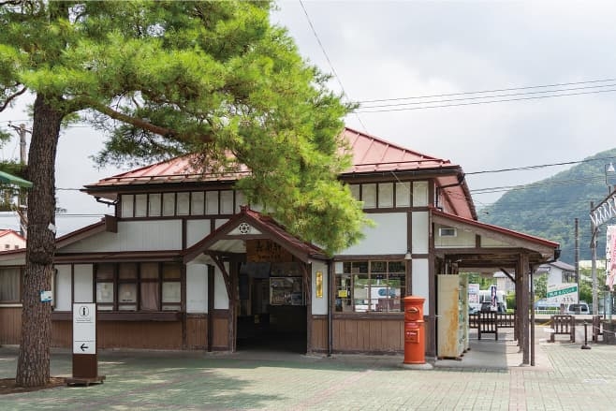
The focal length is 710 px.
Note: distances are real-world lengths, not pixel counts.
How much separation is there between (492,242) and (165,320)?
8.22 m

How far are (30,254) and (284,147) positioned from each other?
5.05 m

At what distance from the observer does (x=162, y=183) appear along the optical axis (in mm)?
18297

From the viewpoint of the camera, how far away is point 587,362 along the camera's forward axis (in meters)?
17.2

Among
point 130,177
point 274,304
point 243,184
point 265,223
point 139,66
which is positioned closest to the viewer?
point 139,66

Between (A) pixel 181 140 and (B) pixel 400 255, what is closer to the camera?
(A) pixel 181 140

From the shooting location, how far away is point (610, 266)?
83.8ft

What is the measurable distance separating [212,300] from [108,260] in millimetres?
2842

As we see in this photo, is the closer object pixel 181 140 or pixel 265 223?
pixel 181 140

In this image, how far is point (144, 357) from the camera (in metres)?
17.5

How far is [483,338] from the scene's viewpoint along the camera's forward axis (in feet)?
81.1

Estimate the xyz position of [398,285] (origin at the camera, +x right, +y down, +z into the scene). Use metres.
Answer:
(2.12, 1.87, 16.75)

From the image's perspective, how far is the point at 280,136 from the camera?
1110 centimetres

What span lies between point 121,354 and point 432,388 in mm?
9108

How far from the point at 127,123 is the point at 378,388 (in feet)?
21.5

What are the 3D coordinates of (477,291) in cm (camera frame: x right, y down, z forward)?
(1075, 545, 4512)

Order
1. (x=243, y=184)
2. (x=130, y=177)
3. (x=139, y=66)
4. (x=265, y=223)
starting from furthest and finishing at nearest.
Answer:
(x=130, y=177) > (x=265, y=223) > (x=243, y=184) > (x=139, y=66)

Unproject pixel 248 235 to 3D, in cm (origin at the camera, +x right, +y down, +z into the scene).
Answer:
(-132, 67, 1589)

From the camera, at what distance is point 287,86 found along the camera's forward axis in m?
11.2

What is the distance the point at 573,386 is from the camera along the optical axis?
12.9 meters

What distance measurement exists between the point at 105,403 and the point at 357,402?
3.77 meters

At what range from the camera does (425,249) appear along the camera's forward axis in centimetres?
1650

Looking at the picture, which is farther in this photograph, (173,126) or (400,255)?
(400,255)
